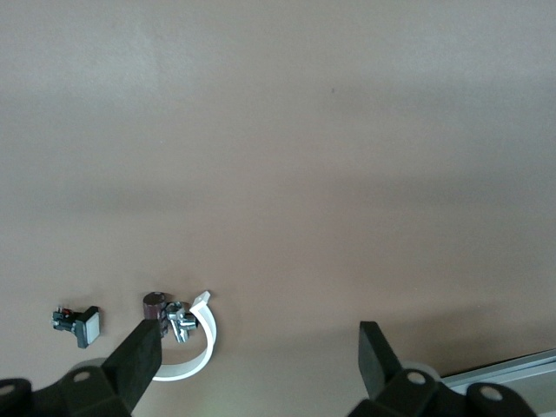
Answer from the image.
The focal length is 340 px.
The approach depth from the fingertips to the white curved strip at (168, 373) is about 324 mm.
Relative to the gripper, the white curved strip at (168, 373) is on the left.
